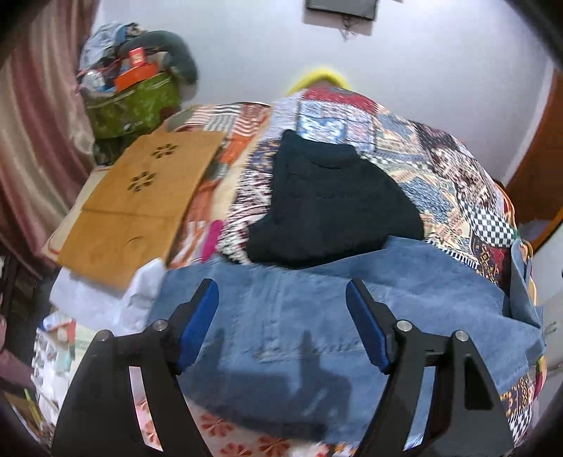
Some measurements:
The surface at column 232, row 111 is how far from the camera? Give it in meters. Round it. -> 0.75 m.
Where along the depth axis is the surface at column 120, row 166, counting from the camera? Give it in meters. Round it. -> 0.48 m.
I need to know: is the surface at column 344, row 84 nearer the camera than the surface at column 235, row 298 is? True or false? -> False.
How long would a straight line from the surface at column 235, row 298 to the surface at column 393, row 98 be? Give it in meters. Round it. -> 1.53 m.
